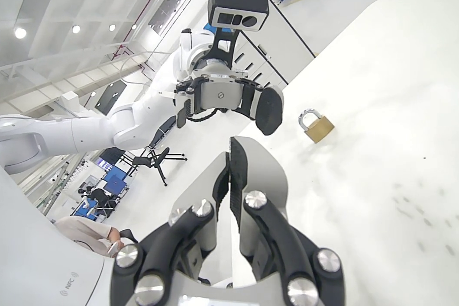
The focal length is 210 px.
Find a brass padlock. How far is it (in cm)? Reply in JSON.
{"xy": [320, 127], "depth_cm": 35.8}
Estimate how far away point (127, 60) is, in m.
5.589
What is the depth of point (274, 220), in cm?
7.7
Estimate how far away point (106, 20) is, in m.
4.875
